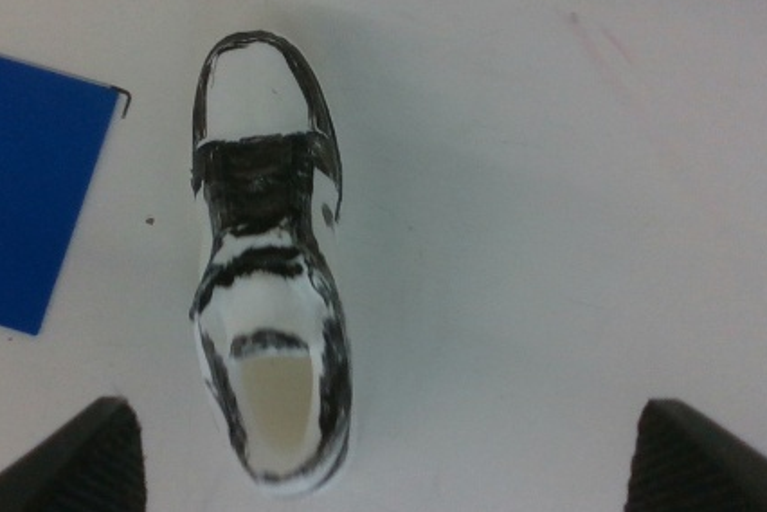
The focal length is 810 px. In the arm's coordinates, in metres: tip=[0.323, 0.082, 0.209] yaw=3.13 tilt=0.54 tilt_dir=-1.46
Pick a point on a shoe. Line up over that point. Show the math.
Shoe: at (267, 320)
Going straight down, the gripper lands at: (397, 415)
Gap right in the image ≈ -0.036 m
Gap up in the image ≈ 0.029 m
Image right, in the arm's axes = (cos(yaw), sin(yaw)) = (cos(3.13), sin(3.13)) = (-1.000, 0.012)
Image up, in the arm's axes = (-sin(yaw), cos(yaw)) = (-0.012, -1.000)
Move = gap right × image right + gap up × image up = -0.036 × (-1.000, 0.012) + 0.029 × (-0.012, -1.000) = (0.036, -0.029) m
New position = tip + move = (0.323, 0.082) + (0.036, -0.029) = (0.359, 0.053) m
Distance to move = √(0.036² + (-0.029)²) = 0.046 m
Lined up before moving (within 0.02 m)? 0.046 ≥ 0.02, so no
